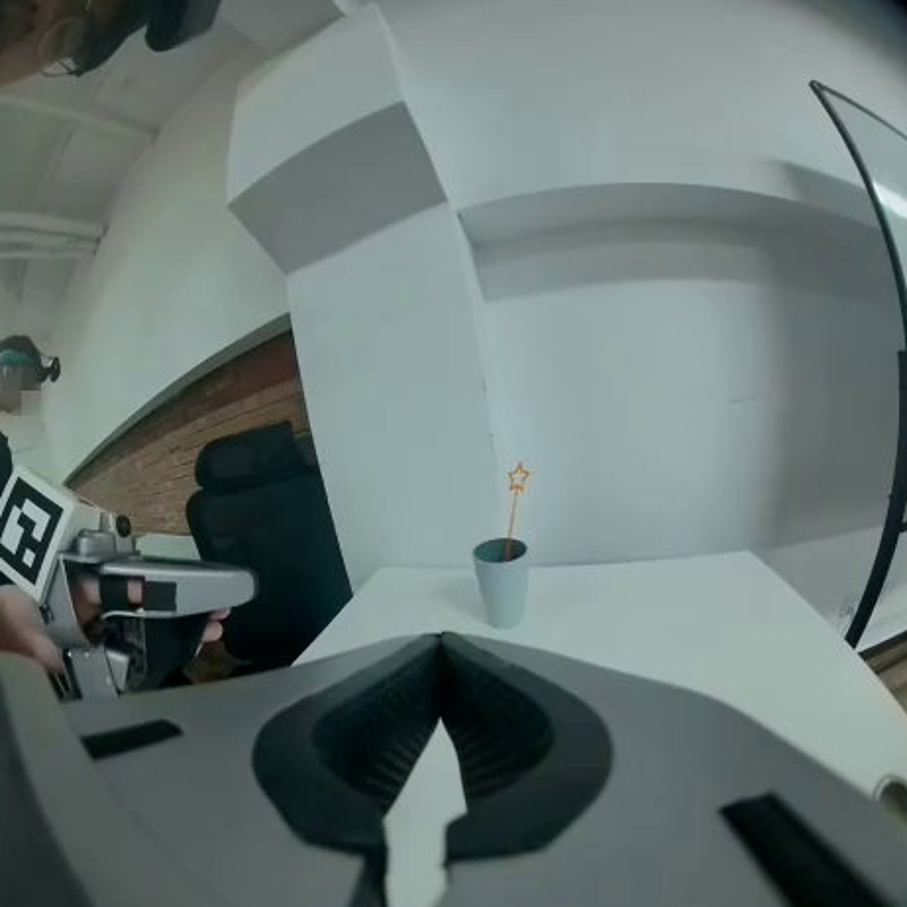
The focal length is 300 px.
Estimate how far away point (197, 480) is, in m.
0.71
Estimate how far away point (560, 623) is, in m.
0.39
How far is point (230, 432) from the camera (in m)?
0.95
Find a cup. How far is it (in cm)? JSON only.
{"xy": [501, 578], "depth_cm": 36.5}
